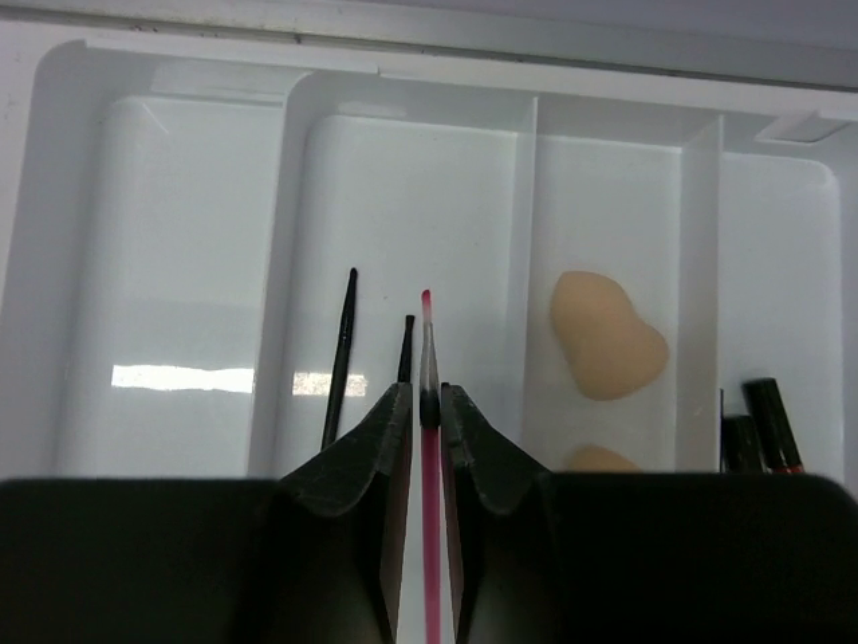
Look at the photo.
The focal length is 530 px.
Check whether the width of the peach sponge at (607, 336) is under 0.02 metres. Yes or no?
no

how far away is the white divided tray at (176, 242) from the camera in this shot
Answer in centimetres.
approximately 23.7 centimetres

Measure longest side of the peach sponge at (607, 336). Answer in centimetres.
approximately 5.4 centimetres

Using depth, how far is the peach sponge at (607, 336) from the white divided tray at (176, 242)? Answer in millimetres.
approximately 192 millimetres

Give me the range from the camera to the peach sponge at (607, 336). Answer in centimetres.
approximately 21.2 centimetres

